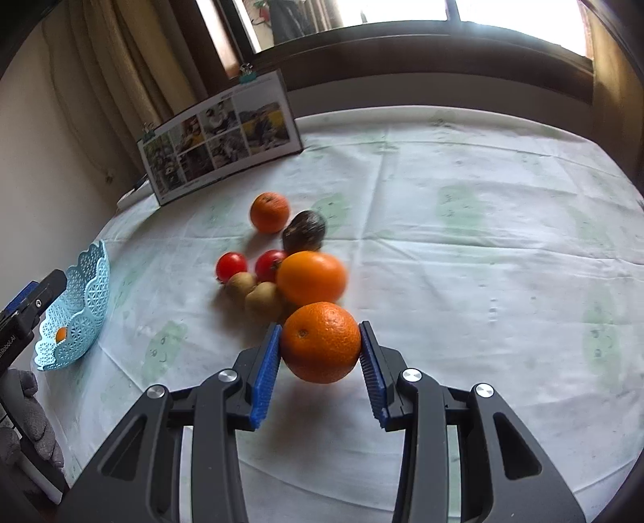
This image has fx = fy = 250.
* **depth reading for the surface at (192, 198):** 36.2cm
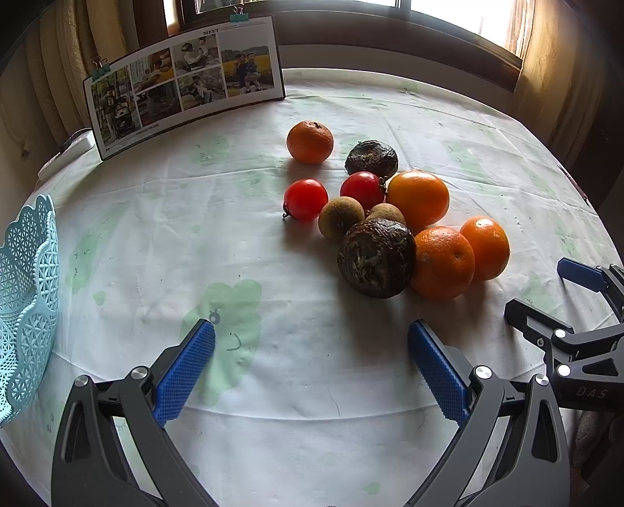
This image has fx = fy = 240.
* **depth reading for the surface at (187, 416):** 8.6cm
